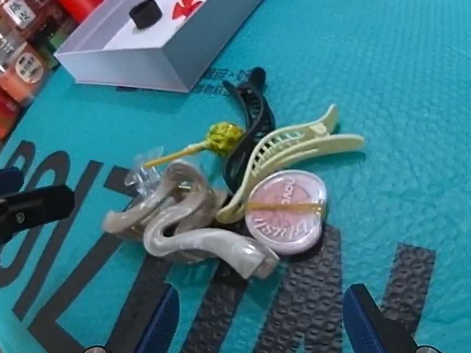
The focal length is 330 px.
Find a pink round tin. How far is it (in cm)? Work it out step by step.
Position in the image: (287, 217)
Edges: (246, 207), (324, 217)
Apparent size = √((324 - 246)² + (217 - 207)²) = 79 px
Actual size ≈ 4.9 cm
Depth = focal length × actual size / apparent size = 330 × 4.9 / 79 = 20.5 cm
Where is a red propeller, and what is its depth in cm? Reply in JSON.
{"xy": [185, 4], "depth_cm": 32.3}
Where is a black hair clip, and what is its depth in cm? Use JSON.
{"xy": [249, 121], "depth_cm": 23.5}
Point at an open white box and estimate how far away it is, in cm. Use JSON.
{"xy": [140, 64], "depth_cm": 28.3}
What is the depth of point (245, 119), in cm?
23.8
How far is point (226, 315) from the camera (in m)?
0.192
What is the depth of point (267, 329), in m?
0.182
